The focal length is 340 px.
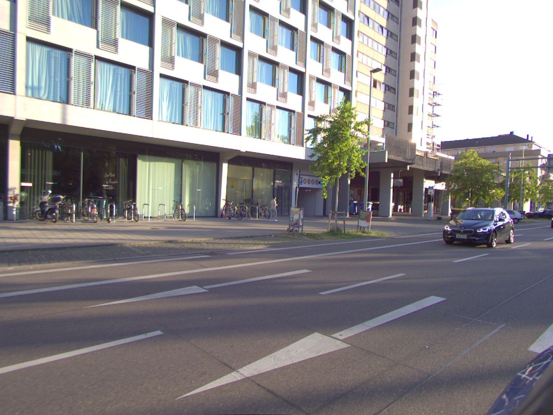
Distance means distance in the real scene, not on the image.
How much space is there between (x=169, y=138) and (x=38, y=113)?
19.6 ft

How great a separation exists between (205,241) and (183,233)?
171 cm

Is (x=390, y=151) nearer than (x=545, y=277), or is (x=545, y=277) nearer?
(x=545, y=277)

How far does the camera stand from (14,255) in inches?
334

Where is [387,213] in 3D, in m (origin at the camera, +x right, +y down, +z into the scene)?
(10.98, 0.60, 34.96)

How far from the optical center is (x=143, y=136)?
17250 millimetres

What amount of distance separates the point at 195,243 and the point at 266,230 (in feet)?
16.6

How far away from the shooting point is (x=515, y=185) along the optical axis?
43590mm

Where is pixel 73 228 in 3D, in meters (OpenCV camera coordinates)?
(-8.05, 0.80, 13.09)

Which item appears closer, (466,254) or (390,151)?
(466,254)

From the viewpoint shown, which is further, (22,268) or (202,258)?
(202,258)

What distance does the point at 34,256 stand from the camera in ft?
27.9

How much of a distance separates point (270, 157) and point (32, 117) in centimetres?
1508

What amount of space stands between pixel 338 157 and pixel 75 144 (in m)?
13.0

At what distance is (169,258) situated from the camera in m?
9.33

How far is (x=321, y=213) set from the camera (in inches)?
1230

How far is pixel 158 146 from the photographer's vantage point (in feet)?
64.6

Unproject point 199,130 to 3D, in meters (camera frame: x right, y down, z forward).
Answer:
(-4.34, -4.14, 18.93)

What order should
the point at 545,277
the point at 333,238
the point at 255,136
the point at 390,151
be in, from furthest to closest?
the point at 390,151 → the point at 255,136 → the point at 333,238 → the point at 545,277

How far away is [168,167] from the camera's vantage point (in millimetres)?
29355

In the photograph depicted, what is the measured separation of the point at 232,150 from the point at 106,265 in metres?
14.6

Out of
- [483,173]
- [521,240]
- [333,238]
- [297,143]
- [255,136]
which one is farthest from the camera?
[483,173]

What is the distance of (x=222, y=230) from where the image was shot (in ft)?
51.4
